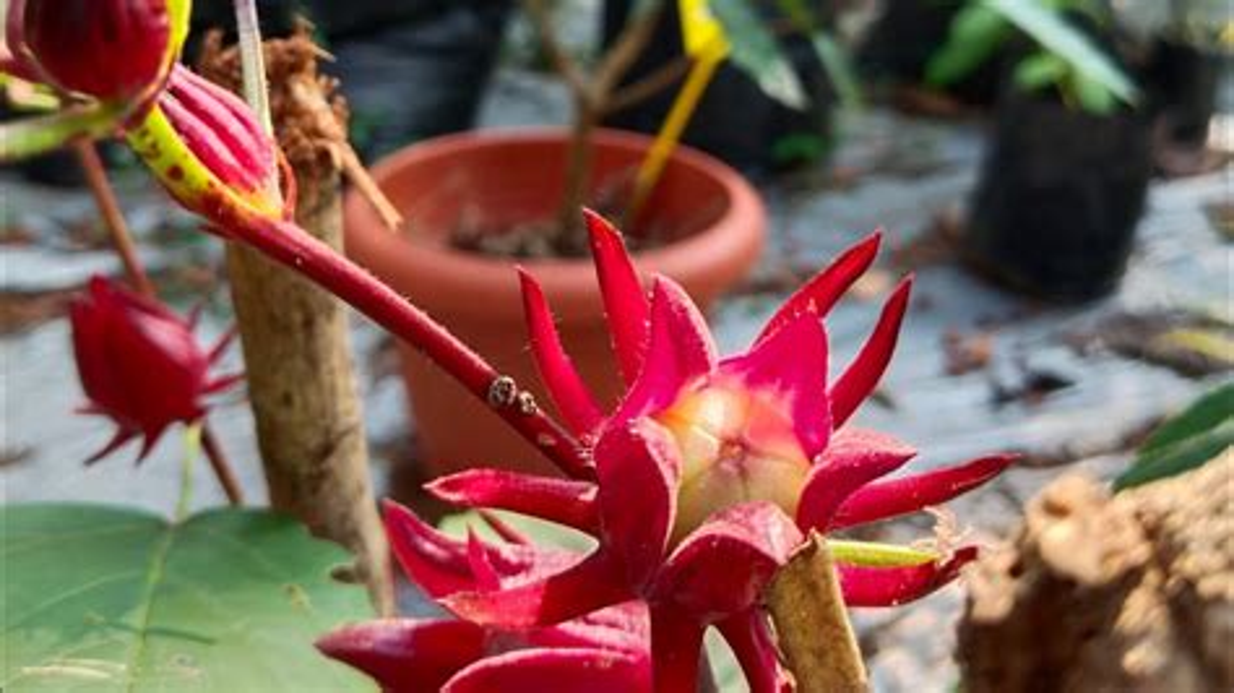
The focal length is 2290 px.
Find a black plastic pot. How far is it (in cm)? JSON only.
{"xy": [1058, 199], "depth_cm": 183.0}
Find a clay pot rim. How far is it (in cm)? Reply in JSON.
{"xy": [553, 274], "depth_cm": 125.4}
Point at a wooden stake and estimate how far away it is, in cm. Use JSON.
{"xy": [308, 332], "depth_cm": 71.2}
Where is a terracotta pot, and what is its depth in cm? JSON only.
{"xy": [493, 285], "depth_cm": 125.6}
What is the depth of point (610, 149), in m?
1.520
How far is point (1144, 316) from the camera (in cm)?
176.2
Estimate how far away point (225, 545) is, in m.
0.728
